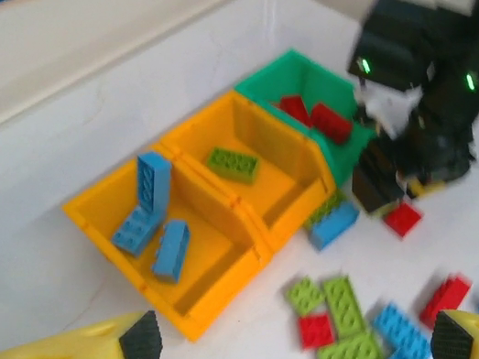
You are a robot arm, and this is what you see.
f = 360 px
The correct sideways move for the gripper to line up with the blue brick at x=396, y=328 is to the right.
Looking at the red lego at x=451, y=294, you'd find the gripper off to the left in this shot.
